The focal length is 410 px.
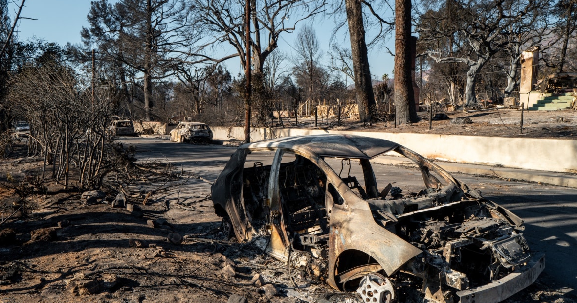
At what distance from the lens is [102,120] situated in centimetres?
860

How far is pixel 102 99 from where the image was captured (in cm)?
890

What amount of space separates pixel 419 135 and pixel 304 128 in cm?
833

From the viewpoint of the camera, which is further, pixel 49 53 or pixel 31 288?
pixel 49 53

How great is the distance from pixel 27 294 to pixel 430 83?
37927 mm

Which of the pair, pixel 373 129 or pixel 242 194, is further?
pixel 373 129

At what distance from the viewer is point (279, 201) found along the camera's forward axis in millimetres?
4731

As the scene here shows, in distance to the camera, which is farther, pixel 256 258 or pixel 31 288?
pixel 256 258

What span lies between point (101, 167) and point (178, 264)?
532 centimetres

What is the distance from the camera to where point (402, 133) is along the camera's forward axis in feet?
56.2

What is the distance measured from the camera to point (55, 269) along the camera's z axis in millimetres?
4263

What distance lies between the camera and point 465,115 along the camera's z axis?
68.6 ft

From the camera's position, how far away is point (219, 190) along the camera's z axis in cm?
595

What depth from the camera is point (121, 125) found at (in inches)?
1301

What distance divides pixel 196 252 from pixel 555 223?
218 inches

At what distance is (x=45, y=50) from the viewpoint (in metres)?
25.7

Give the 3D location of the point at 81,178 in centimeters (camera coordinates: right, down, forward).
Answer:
(-436, 57, 856)

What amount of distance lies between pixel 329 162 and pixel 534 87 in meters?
16.7

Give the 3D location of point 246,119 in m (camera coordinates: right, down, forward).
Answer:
(-2.31, -1.76, 22.44)

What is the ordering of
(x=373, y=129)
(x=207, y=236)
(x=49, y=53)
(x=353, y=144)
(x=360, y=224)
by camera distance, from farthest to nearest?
1. (x=373, y=129)
2. (x=49, y=53)
3. (x=207, y=236)
4. (x=353, y=144)
5. (x=360, y=224)

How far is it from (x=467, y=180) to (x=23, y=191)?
33.2ft

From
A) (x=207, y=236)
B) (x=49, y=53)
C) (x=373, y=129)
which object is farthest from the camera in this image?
(x=373, y=129)

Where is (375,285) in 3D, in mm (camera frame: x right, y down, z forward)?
(751, 1149, 3499)
